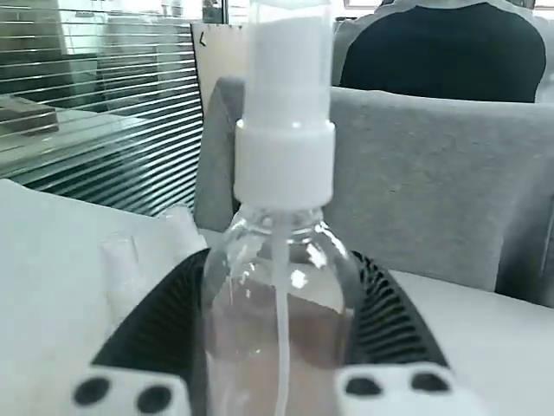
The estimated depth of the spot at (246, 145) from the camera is 10.2 cm.
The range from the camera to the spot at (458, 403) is 7.3 cm.
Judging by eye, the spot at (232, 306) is 11.1 cm from the camera.
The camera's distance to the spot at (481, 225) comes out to 41.6 cm.
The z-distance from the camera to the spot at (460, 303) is 43.2 cm.
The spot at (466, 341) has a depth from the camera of 38.3 cm.
